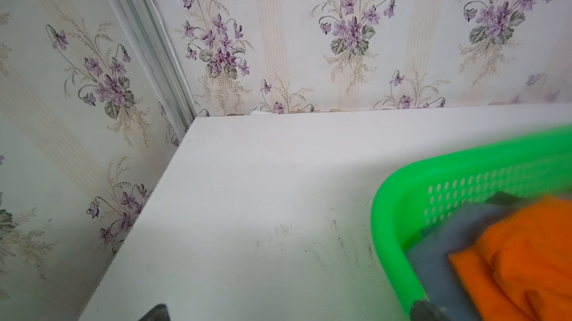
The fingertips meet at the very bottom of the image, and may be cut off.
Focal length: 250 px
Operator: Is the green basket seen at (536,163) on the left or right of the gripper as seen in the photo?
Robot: right
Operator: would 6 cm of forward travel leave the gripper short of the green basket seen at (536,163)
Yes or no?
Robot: yes
